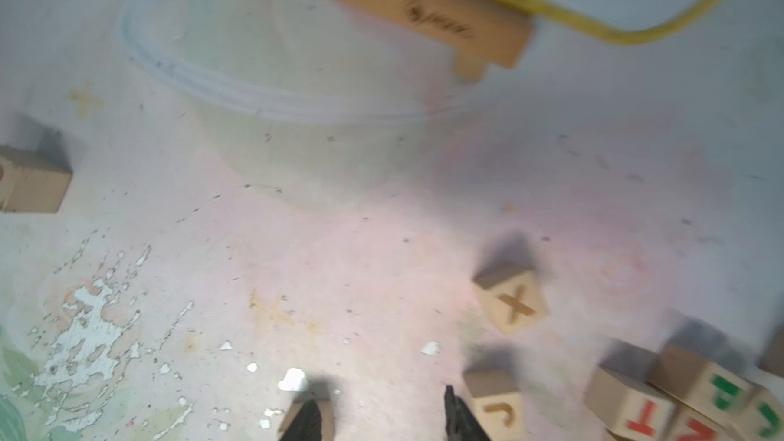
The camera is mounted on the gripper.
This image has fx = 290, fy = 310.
Viewed from the camera, which direction does the small light-wood letter cube at (x=685, y=373) move if it trades places with the light-wood letter block at (x=494, y=403): left or right?
left
Which arrow key, left or right, moves a cursor on this image from the light-wood letter block at (x=494, y=403) toward the small light-wood letter cube at (x=685, y=373)?
right
